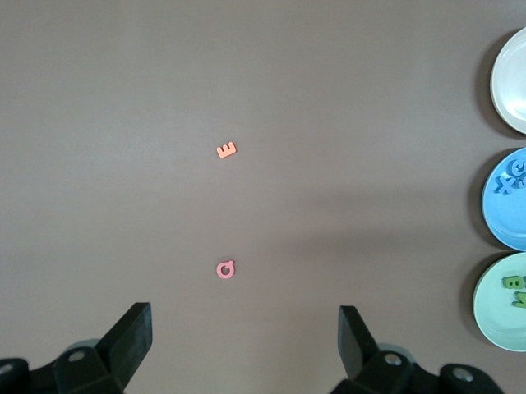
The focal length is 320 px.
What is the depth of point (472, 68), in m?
0.58
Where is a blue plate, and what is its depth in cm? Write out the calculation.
Pixel: (505, 189)
Endpoints: (503, 159), (503, 243)
Apparent span = 243 − 159 = 84 px
True span ≈ 15.6 cm
Depth = focal length × true span ÷ apparent span = 320 × 15.6 ÷ 84 = 59.4 cm
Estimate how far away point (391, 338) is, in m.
0.63
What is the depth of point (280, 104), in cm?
58.0
